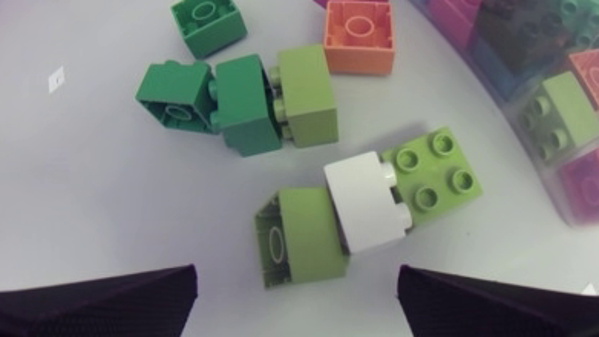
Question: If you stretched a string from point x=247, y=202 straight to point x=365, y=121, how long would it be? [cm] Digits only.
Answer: 6.4

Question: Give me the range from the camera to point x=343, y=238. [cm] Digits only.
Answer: 11.4

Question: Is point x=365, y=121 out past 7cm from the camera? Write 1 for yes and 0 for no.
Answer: 1

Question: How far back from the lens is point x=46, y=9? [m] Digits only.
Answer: 0.241

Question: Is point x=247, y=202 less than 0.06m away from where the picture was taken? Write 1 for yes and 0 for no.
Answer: 0

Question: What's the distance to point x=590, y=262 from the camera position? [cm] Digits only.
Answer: 11.9

